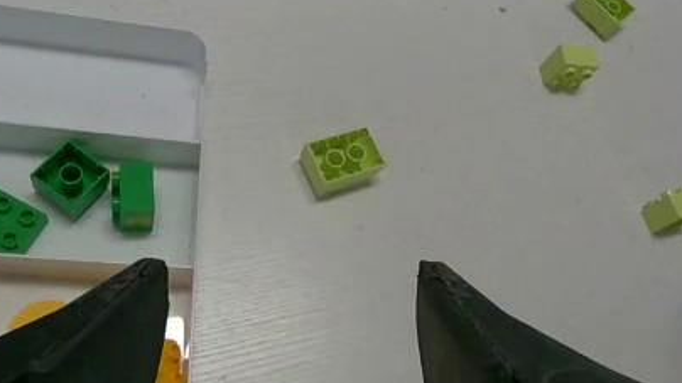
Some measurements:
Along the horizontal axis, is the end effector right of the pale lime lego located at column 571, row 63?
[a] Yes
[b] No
[b]
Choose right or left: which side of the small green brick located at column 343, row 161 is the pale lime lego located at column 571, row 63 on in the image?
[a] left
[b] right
[b]
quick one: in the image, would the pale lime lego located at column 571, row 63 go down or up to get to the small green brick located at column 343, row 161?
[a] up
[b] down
[b]
